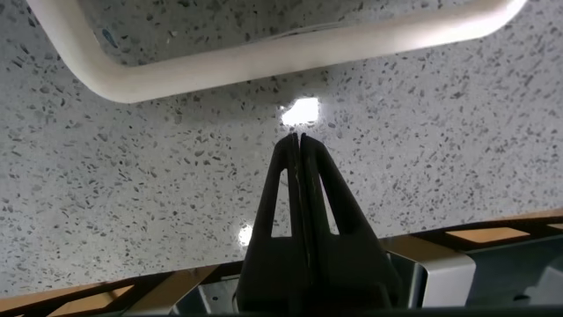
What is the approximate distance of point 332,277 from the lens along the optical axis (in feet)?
0.211

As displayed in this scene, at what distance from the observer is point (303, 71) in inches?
5.25

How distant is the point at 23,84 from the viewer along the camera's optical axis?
122mm

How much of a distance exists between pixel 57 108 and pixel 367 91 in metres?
0.147

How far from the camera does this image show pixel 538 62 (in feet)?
0.471

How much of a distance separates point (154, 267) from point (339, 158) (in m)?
0.148

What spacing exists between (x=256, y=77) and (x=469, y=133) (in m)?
0.138

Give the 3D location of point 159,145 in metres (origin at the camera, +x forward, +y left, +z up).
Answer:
(0.146, 0.060, 0.006)

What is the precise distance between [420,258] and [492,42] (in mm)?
226

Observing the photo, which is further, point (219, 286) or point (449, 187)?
point (219, 286)

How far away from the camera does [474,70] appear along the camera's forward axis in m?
0.142

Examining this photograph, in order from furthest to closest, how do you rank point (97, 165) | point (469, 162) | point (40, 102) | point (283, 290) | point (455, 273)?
point (455, 273)
point (469, 162)
point (97, 165)
point (40, 102)
point (283, 290)

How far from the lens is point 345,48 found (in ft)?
0.297

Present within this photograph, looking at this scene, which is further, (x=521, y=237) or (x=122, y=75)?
(x=521, y=237)

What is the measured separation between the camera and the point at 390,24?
3.58 inches

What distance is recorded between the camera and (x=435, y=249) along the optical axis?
298 millimetres

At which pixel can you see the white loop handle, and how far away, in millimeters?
[264, 62], 92 millimeters

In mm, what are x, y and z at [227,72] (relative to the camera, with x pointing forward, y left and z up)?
(92, 16, 28)
